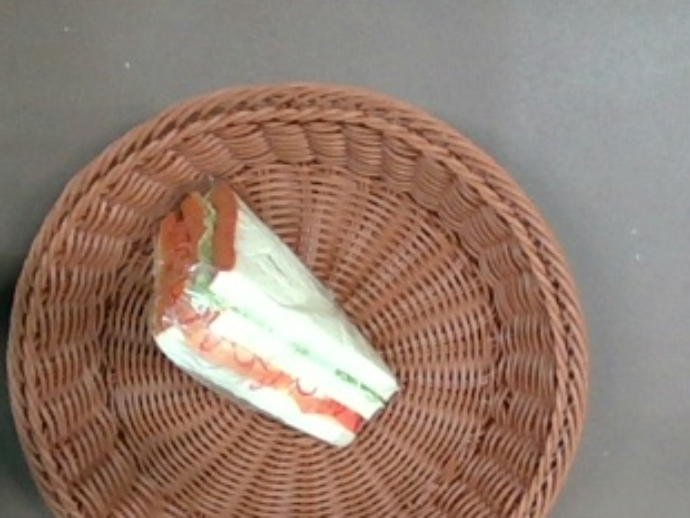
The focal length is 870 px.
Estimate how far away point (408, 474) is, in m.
0.495
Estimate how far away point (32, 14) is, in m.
0.449
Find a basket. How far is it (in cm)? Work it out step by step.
Pixel: (481, 496)
Endpoints: (7, 365), (588, 365)
Span in pixels = 588 - 7 = 581 px
Real span ≈ 29.5 cm
Depth = focal length × real span / span in pixels = 870 × 29.5 / 581 = 44.2 cm
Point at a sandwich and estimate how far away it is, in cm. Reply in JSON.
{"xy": [265, 327], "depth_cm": 37.3}
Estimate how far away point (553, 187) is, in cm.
46.6
